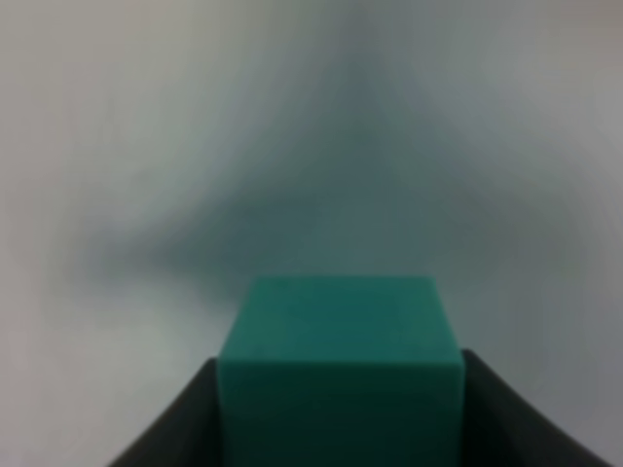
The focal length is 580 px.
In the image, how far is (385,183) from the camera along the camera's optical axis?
17.1 centimetres

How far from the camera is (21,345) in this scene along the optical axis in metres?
0.180

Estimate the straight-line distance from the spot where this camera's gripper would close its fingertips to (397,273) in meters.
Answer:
0.065

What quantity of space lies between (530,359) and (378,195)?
0.068 metres

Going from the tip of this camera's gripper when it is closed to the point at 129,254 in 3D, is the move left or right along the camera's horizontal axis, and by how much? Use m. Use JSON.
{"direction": "left", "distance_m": 0.058}

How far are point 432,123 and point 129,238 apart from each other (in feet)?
0.309

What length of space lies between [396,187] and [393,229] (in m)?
0.013

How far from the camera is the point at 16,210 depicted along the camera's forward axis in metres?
0.173

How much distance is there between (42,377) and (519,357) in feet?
0.476

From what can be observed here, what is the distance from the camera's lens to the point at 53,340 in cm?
18.0

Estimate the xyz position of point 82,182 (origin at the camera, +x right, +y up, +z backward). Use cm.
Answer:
(-6.6, 1.6, -17.1)

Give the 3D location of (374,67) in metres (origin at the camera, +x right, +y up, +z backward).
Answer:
(0.018, 0.047, -0.162)

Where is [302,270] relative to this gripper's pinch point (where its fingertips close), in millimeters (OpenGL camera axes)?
(-7, 21, -57)

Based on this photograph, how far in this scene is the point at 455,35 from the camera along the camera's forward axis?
16.1cm

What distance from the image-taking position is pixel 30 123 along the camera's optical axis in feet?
0.554

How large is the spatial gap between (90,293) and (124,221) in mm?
25

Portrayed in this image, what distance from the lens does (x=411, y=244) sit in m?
0.175

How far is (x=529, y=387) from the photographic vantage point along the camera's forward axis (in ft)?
0.590

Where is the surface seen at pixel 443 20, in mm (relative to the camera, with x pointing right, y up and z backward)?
(36, 59, -160)

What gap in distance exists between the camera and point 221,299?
17.7 cm

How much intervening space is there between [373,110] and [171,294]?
0.265 feet
